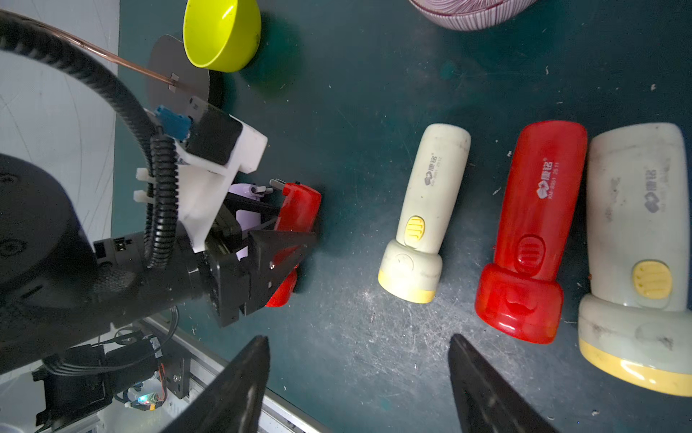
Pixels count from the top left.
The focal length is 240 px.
| wrist image vertical delta from the gripper's centerline to the striped ceramic bowl @ (486,17) (centimetres; use signs: + is up) | 12.2 |
| distance, fingertips to the yellow-green bowl @ (222,24) (centimetres) | 41.8 |
| the red flashlight @ (520,292) approach depth from fingertips (centimetres) | 4.5 |
| the red flashlight @ (520,292) lateral position vs fingertips (centimetres; positive means right) | 9.6 |
| forward distance from the fingertips along the tool axis to the striped ceramic bowl @ (486,17) (centimetres) | 12.7 |
| L/R offset from the fingertips to the striped ceramic bowl @ (486,17) (centimetres; use signs: + is right) | 8.2 |
